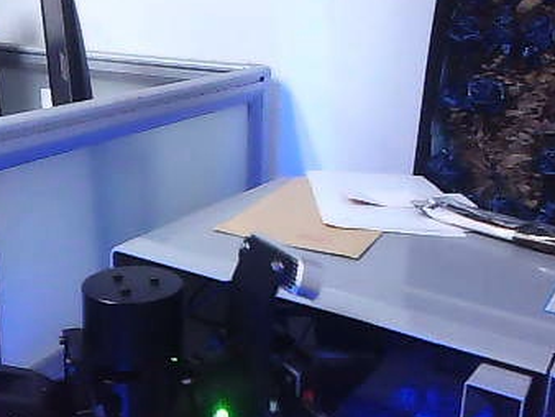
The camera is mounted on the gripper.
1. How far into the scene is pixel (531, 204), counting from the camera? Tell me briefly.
Pixel (531, 204) sits about 94.2 cm away.
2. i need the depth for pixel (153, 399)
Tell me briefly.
Close to 45.2 cm.
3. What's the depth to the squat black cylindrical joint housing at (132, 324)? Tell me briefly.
Close to 43.5 cm.
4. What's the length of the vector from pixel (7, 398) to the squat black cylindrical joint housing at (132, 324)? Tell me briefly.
Roughly 8.4 cm in a straight line.
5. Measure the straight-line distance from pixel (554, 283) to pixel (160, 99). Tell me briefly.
approx 51.2 cm
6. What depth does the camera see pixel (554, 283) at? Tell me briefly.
Pixel (554, 283) sits about 64.2 cm away.
